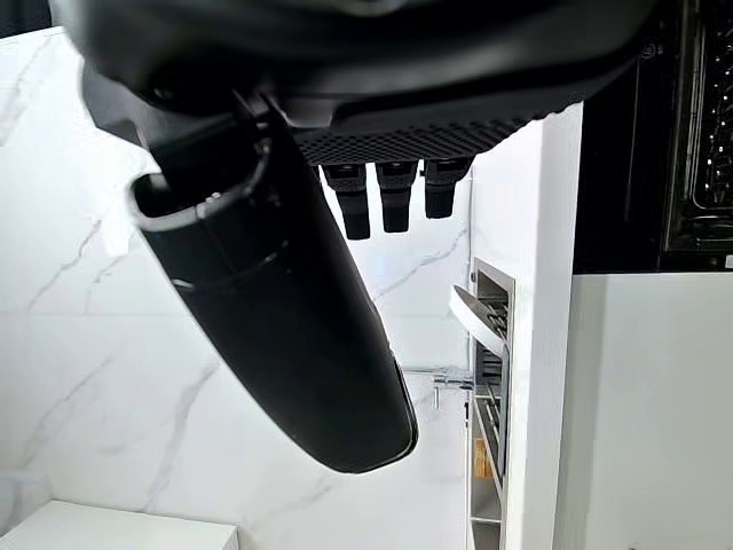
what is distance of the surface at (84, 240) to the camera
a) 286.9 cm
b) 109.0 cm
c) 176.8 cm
b

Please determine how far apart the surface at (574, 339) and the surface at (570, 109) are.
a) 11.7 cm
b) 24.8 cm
b

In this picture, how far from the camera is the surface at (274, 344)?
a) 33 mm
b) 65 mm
b

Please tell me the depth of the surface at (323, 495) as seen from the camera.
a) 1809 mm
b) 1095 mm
b

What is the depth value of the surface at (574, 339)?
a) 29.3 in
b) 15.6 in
b

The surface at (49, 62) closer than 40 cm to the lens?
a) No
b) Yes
a

